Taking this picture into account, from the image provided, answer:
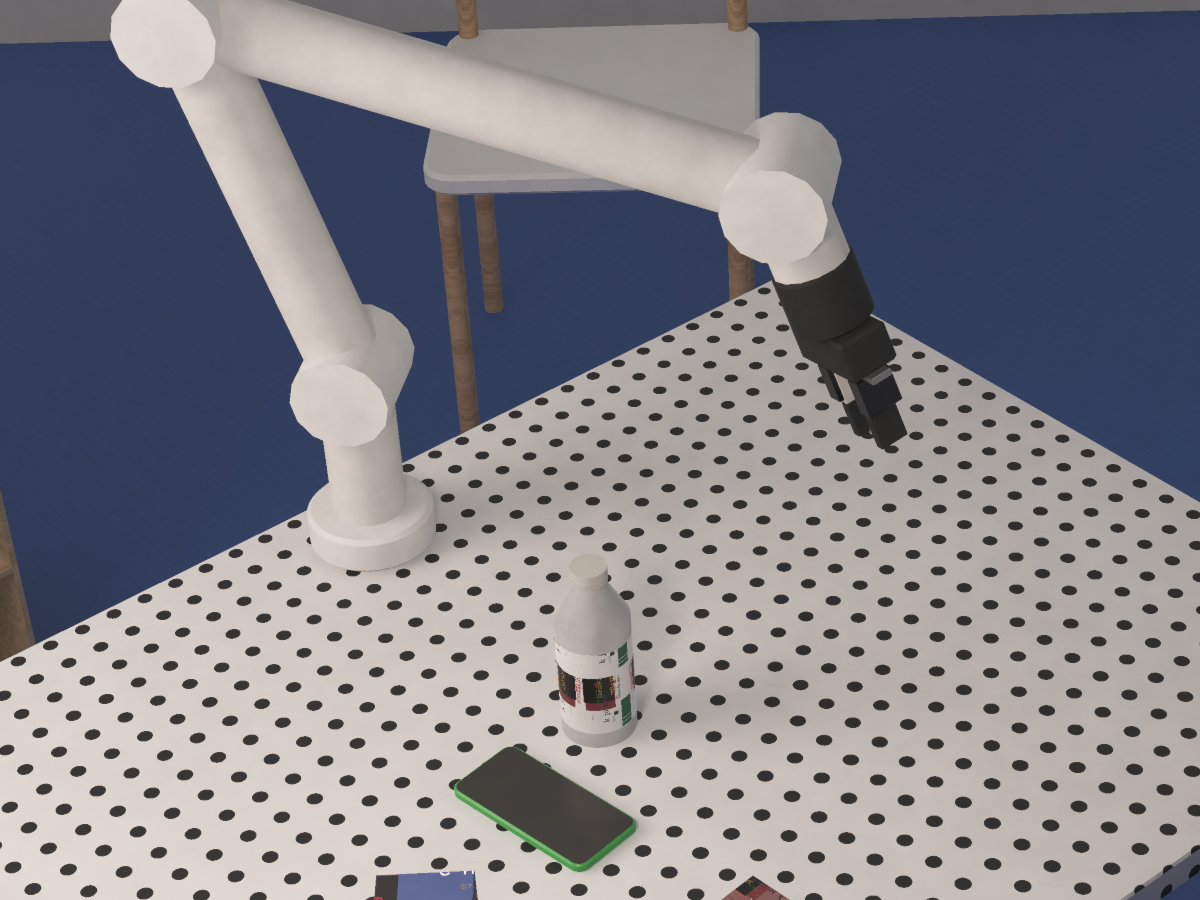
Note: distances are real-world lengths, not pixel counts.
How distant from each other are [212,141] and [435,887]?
70.5 centimetres

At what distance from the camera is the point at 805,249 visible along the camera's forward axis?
214.2 centimetres

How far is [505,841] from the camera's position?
2.11 metres

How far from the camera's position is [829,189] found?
2141mm

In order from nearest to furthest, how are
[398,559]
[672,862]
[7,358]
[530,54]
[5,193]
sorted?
[672,862], [398,559], [530,54], [7,358], [5,193]

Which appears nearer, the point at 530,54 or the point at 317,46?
the point at 317,46

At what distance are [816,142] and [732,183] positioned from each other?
84 mm

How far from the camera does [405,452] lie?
3.84m

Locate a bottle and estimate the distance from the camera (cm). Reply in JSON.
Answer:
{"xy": [594, 657], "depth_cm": 213.9}

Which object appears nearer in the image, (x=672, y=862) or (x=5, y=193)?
(x=672, y=862)

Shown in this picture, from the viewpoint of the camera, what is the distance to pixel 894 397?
222.6 cm

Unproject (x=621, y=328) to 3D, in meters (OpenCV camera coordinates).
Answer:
(0.032, -0.181, 4.066)

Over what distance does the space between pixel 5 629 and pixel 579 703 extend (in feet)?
4.79

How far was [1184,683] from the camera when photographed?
7.278 feet

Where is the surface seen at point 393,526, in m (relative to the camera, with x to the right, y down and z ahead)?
(-0.181, 0.067, 2.390)

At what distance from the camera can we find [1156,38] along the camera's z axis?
4.71 meters

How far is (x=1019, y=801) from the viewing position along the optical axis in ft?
6.95
